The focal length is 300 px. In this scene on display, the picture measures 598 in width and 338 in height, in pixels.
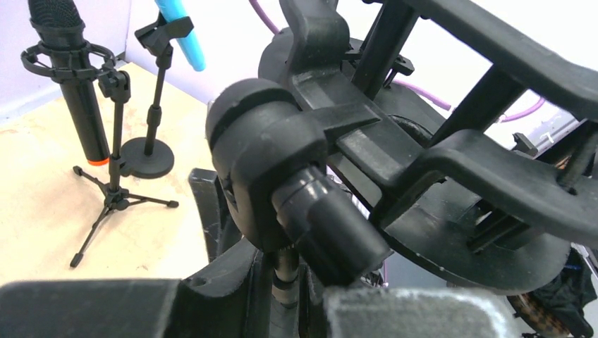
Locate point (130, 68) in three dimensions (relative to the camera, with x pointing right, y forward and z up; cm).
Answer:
(-47.1, 81.7, 28.0)

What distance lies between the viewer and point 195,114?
821mm

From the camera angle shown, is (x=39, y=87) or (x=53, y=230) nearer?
(x=53, y=230)

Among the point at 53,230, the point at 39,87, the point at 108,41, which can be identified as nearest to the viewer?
the point at 53,230

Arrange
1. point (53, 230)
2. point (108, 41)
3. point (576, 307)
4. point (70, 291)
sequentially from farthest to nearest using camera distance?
1. point (576, 307)
2. point (108, 41)
3. point (53, 230)
4. point (70, 291)

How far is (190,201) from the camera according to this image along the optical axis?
64.6 cm

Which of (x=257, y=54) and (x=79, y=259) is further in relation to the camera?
(x=257, y=54)

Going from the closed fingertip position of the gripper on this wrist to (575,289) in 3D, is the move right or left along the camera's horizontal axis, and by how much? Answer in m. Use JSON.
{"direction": "right", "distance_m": 1.076}

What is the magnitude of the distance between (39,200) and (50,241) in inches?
3.30

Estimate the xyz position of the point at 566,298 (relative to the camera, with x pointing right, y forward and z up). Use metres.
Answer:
(1.025, 1.170, -0.497)

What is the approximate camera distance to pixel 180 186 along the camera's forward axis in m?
0.66

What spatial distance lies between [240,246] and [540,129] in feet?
2.89

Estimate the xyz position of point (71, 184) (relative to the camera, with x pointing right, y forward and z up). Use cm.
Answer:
(-43.0, 55.5, -2.3)

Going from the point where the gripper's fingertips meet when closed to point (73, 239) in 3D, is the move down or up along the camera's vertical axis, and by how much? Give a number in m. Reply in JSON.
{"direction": "down", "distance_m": 0.090}

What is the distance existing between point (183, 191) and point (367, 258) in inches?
25.62

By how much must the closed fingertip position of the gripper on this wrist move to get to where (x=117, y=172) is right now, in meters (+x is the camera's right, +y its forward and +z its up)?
(-0.282, 0.320, 0.022)

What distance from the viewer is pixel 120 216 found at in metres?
0.56

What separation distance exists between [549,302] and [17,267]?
1613mm

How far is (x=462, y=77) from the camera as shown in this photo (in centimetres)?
70.3

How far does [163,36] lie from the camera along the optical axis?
1.476 feet

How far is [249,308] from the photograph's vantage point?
0.241ft

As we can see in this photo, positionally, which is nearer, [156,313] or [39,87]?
[156,313]

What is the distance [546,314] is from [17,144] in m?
1.74

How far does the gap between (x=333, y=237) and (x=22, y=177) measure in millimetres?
677

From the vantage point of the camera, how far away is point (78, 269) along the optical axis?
477 mm

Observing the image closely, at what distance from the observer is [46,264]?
46.3 cm

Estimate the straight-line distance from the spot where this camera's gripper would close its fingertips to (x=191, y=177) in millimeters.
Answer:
101
